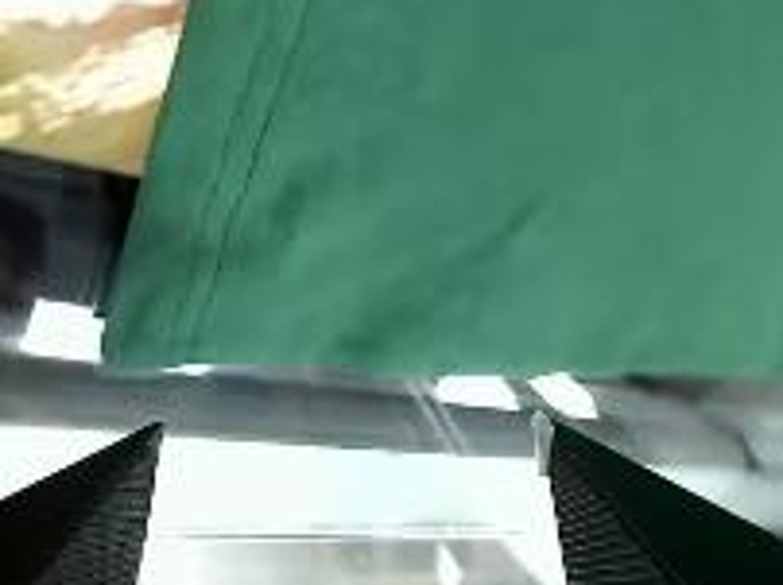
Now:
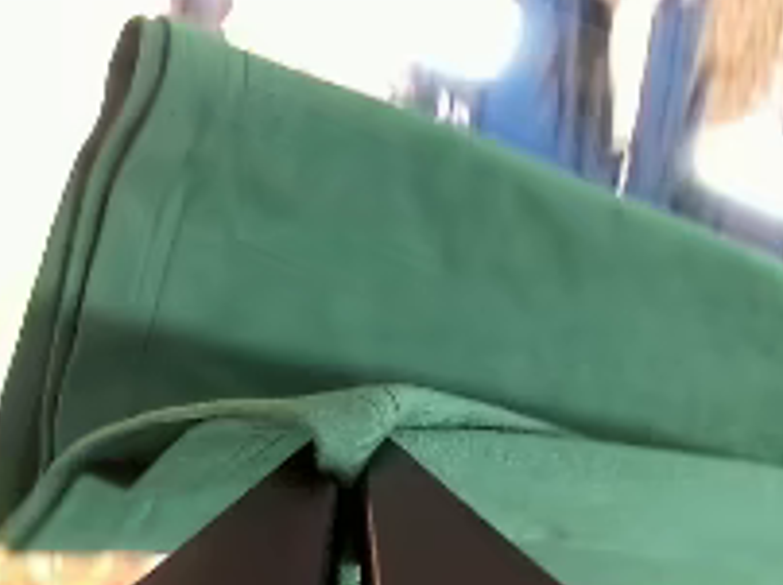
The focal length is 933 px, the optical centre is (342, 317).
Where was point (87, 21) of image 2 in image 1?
out of view
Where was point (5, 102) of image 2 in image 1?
out of view
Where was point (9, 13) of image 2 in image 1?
out of view
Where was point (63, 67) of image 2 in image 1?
out of view
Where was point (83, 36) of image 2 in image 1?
out of view
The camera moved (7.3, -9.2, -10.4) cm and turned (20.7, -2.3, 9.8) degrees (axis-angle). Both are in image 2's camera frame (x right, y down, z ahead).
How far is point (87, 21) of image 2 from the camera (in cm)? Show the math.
In image 1: out of view, so can't triangulate
Estimated depth ~ 23.2 cm
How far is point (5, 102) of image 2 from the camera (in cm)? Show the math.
In image 1: out of view, so can't triangulate
Estimated depth ~ 23.1 cm
